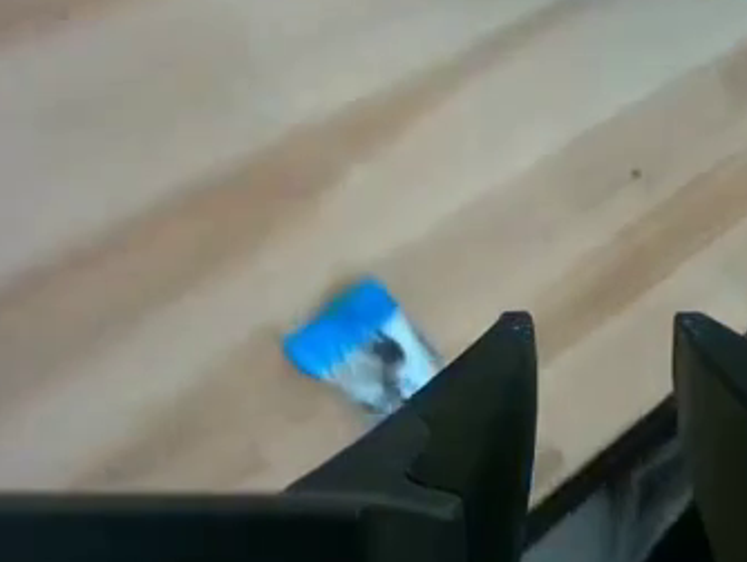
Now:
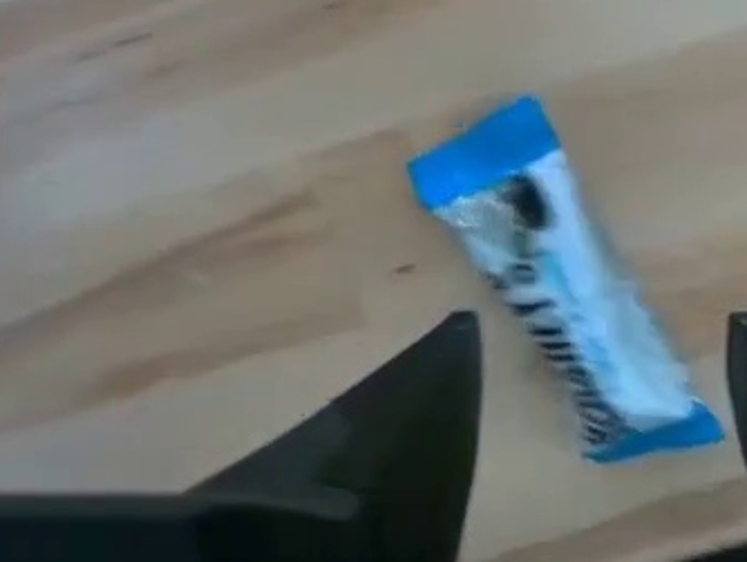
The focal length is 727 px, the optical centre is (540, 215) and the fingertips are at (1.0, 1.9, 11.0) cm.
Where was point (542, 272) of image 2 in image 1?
[405, 391]
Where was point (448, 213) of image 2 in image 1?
[329, 374]
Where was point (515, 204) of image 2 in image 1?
[378, 355]
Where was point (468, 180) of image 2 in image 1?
[339, 347]
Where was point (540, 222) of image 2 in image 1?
[395, 359]
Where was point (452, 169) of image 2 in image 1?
[323, 342]
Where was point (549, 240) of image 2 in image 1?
[404, 369]
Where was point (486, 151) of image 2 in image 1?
[346, 322]
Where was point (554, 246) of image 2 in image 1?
[407, 370]
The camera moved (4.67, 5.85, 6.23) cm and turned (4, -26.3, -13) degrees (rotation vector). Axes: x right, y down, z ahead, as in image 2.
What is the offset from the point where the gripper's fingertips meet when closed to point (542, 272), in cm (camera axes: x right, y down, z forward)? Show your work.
Same point in image 1: (405, 391)
Lens distortion: small
With the camera's turn undone = (405, 391) rotated by (-4, 26.3, 13) degrees = (699, 451)
Shift in y = 451 - 272 = 179 px
Pixels from centre = 451 - 215 = 236 px
Depth = (focal length * move down - pixels from centre * move ahead) / shift = (727 * 5.85 - 236 * 6.23) / 179 = (4252.95 - 1470.28) / 179 = 2782.67 / 179 = 15.5 cm
Right of the camera = (x - centre x) * depth / focal length = (542 - 540) * 15.5 / 727 = 0.0 cm
Down from the camera = (y - centre y) * depth / focal length = (272 - 215) * 15.5 / 727 = 1.2 cm
From the fingertips = (right, down, depth) - fingertips = (0.0, 1.2, 15.5) - (1.0, 1.9, 11.0) = (-1.0, -0.7, 4.5) cm
If I closed now, would that point be between the fingertips? no
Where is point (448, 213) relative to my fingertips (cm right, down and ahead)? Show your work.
Same point in image 1: (329, 374)
Lens distortion: small
With the camera's turn undone = (329, 374) rotated by (-4, 26.3, 13) degrees = (631, 409)
Shift in y = 409 - 213 = 196 px
Pixels from centre = 409 - 215 = 194 px
Depth = (focal length * move down - pixels from centre * move ahead) / shift = (727 * 5.85 - 194 * 6.23) / 196 = (4252.95 - 1208.62) / 196 = 3044.33 / 196 = 15.5 cm
Right of the camera = (x - centre x) * depth / focal length = (448 - 540) * 15.5 / 727 = -2.0 cm
Down from the camera = (y - centre y) * depth / focal length = (213 - 215) * 15.5 / 727 = 0.0 cm
From the fingertips = (right, down, depth) - fingertips = (-2.0, 0.0, 15.5) - (1.0, 1.9, 11.0) = (-3.0, -1.9, 4.5) cm
If I closed now, would that point be between the fingertips? no
